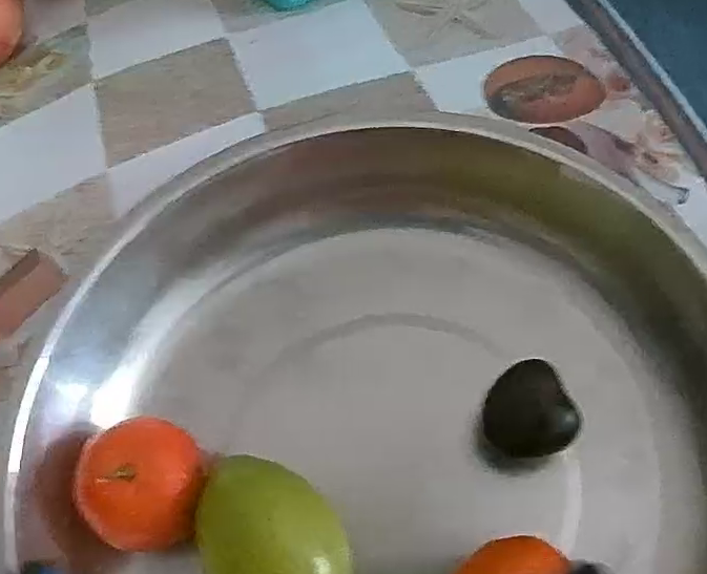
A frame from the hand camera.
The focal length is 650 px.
Is the metal plate located at [413, 217] in excess of 500 mm from the lens? Format: JSON
Answer:
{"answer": false}
For this image, determine the depth of the dark fruit alone located at [529, 410]. (Unit: mm) Format: JSON
Answer:
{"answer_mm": 167}
For this image, is the point at [271, 423] less than 100 mm away from the camera? Format: JSON
Answer:
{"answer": false}
What's the depth of the point at [216, 0] in this frame? (Unit: mm) Format: JSON
Answer:
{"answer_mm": 296}
Camera distance of the point at [346, 32]? (Unit: mm) Format: JSON
Answer:
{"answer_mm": 274}
how far away is the point at [20, 255] from the camera in this shot
(Unit: mm) Format: JSON
Answer:
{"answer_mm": 234}
The point at [479, 352] — depth? (Unit: mm) Format: JSON
Answer:
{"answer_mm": 200}
i need the depth for the point at [704, 213]
(Unit: mm) Format: JSON
Answer:
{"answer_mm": 216}
